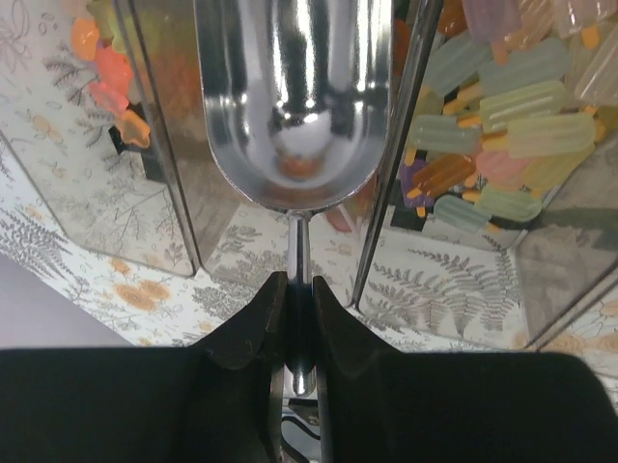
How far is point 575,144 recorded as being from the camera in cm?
14.0

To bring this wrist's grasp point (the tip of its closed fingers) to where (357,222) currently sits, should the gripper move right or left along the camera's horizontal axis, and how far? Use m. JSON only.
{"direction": "right", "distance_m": 0.034}

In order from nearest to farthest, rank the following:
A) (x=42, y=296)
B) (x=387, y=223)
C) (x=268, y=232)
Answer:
1. (x=387, y=223)
2. (x=268, y=232)
3. (x=42, y=296)

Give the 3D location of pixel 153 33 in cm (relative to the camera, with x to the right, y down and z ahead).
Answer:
(-6.2, -8.4, 15.6)

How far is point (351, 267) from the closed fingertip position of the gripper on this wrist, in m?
0.111

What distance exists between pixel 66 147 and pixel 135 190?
0.050m

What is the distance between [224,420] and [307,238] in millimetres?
79

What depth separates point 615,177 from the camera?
160 mm

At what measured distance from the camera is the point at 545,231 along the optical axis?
19.0 centimetres

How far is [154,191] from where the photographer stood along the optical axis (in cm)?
25.2

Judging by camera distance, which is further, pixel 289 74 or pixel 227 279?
pixel 227 279

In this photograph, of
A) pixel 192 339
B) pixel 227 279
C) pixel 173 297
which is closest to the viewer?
pixel 227 279

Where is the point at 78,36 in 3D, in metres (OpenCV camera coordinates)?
(-0.102, -0.092, 0.172)

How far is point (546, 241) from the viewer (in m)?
0.195

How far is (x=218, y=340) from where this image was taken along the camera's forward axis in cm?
8.2

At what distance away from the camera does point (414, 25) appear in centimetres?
13.0

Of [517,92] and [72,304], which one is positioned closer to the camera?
[517,92]

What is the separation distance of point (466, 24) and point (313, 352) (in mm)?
118

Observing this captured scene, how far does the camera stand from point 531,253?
0.667ft

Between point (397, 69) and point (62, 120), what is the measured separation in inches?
7.84

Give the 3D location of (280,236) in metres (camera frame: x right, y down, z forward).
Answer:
(-0.014, 0.001, 0.251)

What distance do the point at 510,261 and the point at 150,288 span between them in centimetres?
30.5

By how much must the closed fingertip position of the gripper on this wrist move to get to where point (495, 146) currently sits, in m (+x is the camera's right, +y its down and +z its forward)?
(0.080, -0.054, 0.002)

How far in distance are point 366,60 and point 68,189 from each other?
0.834 ft

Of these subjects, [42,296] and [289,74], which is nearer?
[289,74]

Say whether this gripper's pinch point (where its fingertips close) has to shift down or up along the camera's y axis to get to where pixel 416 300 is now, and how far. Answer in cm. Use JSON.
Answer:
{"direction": "down", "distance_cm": 2.7}

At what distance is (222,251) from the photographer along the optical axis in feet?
0.926
